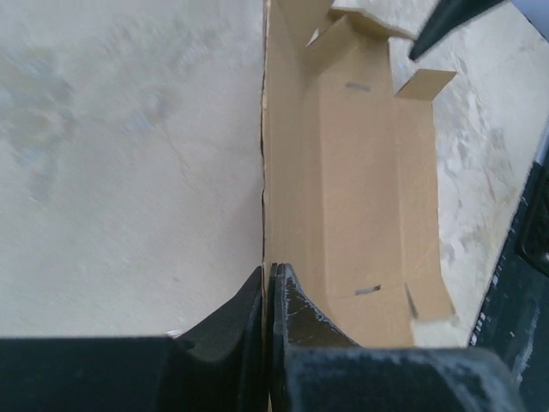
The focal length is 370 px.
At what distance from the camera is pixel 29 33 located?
277 millimetres

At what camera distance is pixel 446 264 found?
0.361 metres

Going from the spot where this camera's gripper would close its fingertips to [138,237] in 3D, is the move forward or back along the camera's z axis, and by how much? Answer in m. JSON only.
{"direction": "forward", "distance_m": 0.123}

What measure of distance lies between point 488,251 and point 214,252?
29.4cm

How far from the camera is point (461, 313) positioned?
35.4 centimetres

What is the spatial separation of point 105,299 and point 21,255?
59 millimetres

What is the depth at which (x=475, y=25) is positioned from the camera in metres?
0.463

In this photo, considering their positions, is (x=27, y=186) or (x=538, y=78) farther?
(x=538, y=78)

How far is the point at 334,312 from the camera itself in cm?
29.6

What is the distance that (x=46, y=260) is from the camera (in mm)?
249

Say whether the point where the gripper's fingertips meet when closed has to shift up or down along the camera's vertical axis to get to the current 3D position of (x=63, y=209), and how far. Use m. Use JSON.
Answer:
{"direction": "up", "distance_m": 0.023}

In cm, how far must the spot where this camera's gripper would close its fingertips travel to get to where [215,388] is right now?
10.1

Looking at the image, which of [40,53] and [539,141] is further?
[539,141]

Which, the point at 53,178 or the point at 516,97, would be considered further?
the point at 516,97

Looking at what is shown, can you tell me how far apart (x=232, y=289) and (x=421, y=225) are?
19.0cm

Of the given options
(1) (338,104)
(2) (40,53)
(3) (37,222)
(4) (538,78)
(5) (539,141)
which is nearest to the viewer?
(3) (37,222)

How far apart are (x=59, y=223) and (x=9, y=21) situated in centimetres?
15.3

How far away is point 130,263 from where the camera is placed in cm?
26.5

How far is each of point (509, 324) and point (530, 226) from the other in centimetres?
11.4

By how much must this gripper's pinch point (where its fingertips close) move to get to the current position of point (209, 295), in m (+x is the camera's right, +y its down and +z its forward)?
(-0.049, 0.042, 0.130)

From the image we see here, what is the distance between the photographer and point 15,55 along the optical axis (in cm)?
27.1

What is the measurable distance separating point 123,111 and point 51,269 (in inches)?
4.90

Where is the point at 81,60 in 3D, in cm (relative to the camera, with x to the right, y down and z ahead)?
(-14.6, -11.0, 28.5)

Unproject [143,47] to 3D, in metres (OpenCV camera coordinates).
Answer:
(-0.106, -0.128, 0.305)

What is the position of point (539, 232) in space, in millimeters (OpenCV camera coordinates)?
(301, 30, 402)

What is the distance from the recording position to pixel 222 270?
0.938 ft

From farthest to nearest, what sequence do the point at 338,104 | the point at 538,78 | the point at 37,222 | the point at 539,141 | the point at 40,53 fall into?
the point at 538,78 → the point at 539,141 → the point at 338,104 → the point at 40,53 → the point at 37,222
